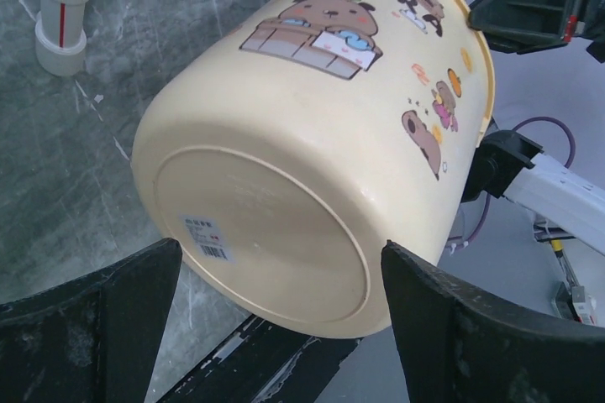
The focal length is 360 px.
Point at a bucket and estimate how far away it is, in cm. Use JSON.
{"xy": [311, 133], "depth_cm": 14.1}
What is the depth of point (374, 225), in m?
0.15
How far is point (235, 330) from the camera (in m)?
0.36
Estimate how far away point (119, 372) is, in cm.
9.8
